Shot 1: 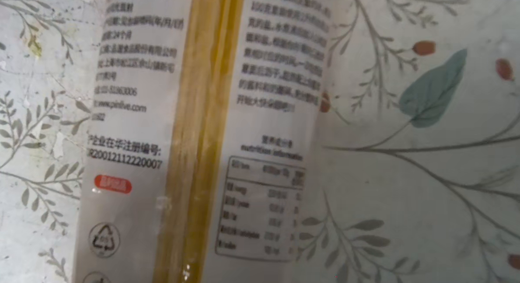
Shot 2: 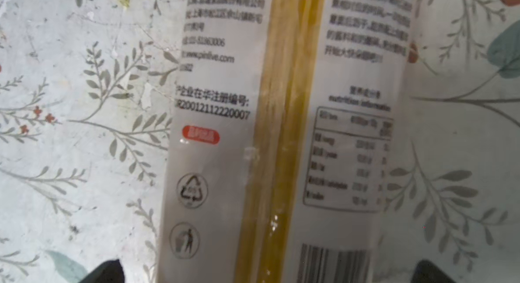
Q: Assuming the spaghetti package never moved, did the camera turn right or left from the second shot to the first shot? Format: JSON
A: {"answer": "right"}
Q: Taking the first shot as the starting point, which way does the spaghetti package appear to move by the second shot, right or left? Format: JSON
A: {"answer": "right"}
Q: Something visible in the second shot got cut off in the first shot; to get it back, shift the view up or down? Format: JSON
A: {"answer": "down"}
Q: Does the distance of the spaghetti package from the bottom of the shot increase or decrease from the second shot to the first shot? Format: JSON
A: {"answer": "decrease"}
